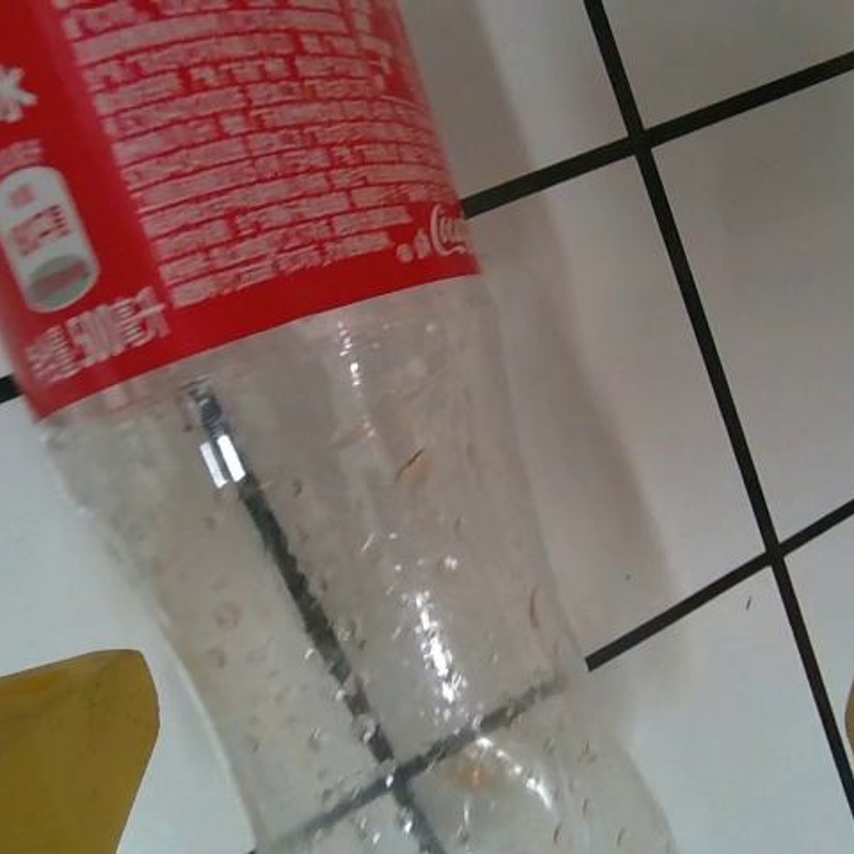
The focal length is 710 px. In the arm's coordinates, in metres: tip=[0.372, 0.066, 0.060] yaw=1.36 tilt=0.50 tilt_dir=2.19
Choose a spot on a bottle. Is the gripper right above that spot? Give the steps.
Bottle: at (203, 203)
Going straight down, the gripper lands at: (414, 582)
Offset right in the image ≈ -0.034 m
Offset up in the image ≈ 0.058 m
Image right, in the arm's axes = (cos(yaw), sin(yaw)) = (cos(1.36), sin(1.36)) = (0.209, 0.978)
Image up, in the arm's axes = (-sin(yaw), cos(yaw)) = (-0.978, 0.209)
Move = offset right × image right + offset up × image up = -0.034 × (0.209, 0.978) + 0.058 × (-0.978, 0.209) = (-0.064, -0.021) m
New position = tip + move = (0.372, 0.066) + (-0.064, -0.021) = (0.308, 0.045) m
Length of the move = √((-0.064)² + (-0.021)²) = 0.067 m
Lined up (within 0.02 m)? 0.067 ≥ 0.02, so no
